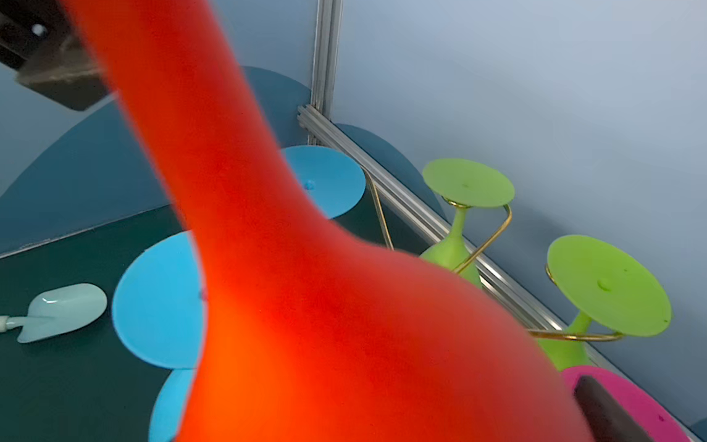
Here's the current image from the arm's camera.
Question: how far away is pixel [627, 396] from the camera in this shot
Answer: Somewhere near 19.7 cm.

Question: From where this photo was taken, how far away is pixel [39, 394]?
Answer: Its depth is about 52.6 cm.

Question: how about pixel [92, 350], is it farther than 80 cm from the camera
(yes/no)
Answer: No

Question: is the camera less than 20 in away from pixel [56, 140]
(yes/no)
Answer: No

